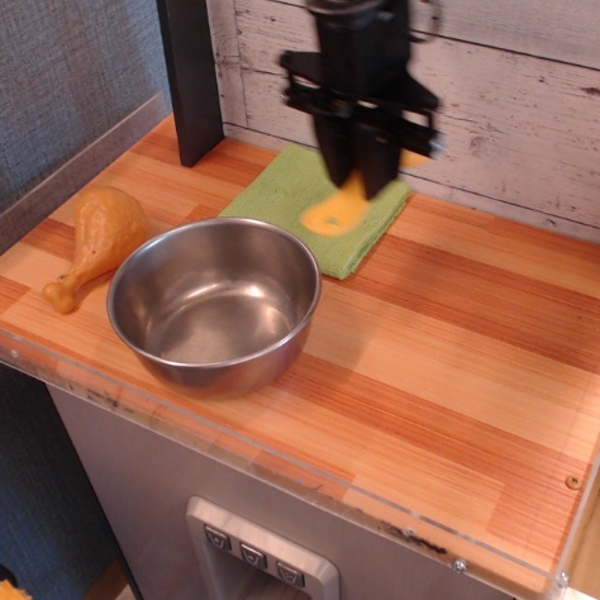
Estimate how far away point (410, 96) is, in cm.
38.3
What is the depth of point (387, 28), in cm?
38.2
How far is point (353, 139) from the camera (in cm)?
44.1
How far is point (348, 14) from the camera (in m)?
0.356
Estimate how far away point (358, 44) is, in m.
0.371
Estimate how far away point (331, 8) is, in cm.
36.0
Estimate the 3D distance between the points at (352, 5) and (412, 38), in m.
0.053
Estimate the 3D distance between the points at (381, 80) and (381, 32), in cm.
2.5
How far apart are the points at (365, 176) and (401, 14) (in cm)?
8.6
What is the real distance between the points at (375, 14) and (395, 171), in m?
0.100
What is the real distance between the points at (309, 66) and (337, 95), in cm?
3.1
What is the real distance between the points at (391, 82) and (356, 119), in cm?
3.0
